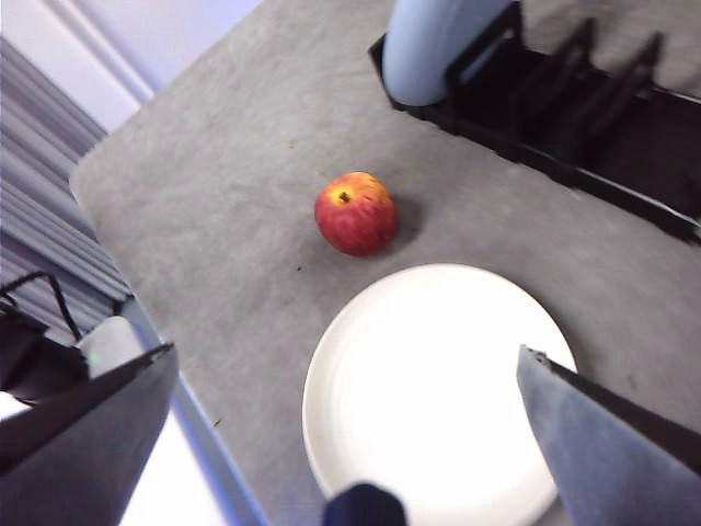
- Quick check: is the hand left or right of the plate at pixel 438,393 in the frame?
= left
- If the fingertips moved straight toward the apple at pixel 357,213 and could travel 52 cm, would they fall short of it?
= no
- is the apple at pixel 357,213 down or up from the plate at pixel 438,393 in the frame
= up
